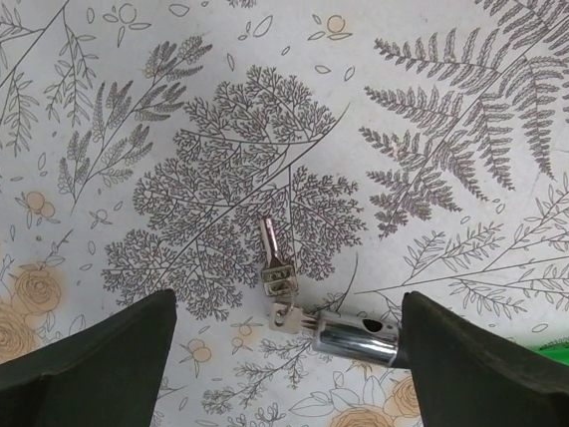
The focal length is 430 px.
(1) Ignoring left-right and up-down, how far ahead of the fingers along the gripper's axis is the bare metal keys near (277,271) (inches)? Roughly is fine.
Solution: 2 inches
